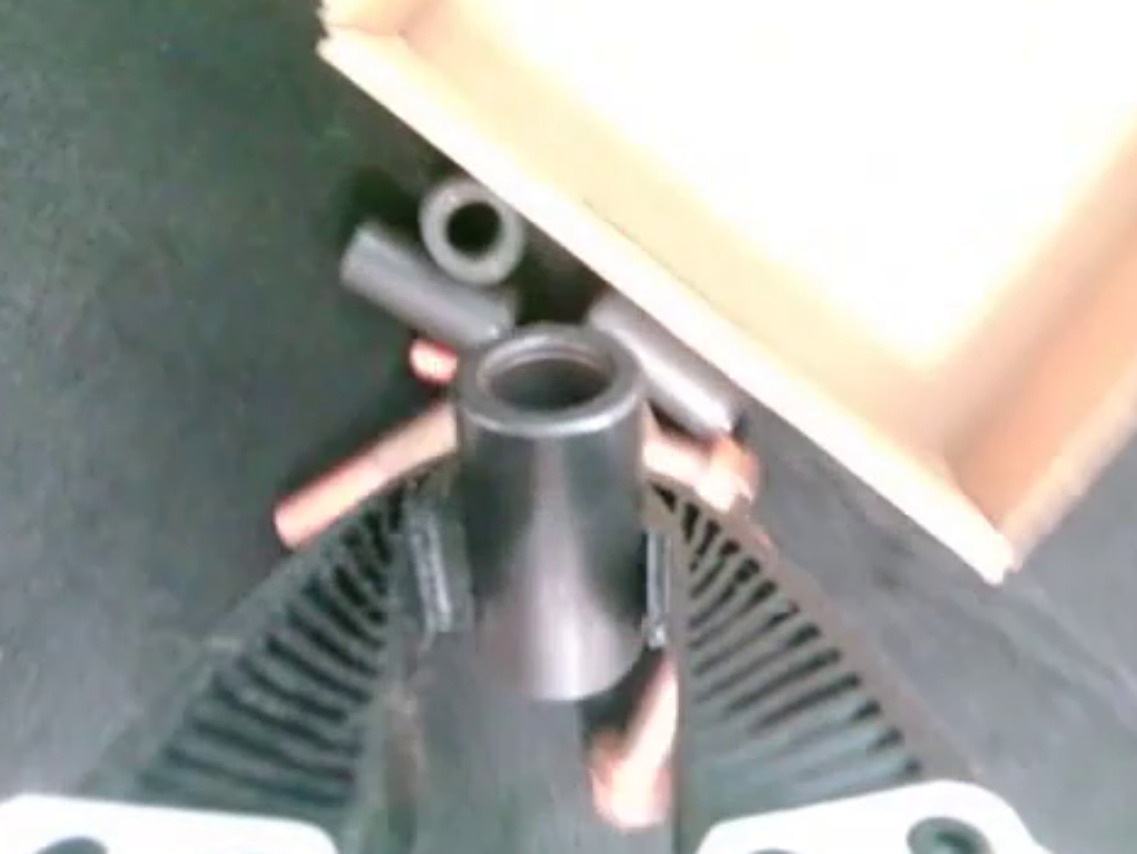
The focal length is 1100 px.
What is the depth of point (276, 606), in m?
0.106
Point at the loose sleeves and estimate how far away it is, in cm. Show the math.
Position in the image: (425, 276)
Edges: (408, 326), (439, 270)
Apparent size = √((439 − 408)² + (326 − 270)²) = 64 px
Physical size ≈ 1.4 cm
Distance = focal length × physical size ÷ apparent size = 1100 × 1.4 ÷ 64 = 24.1 cm
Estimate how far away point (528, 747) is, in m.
0.263
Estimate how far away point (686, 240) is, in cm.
24.3
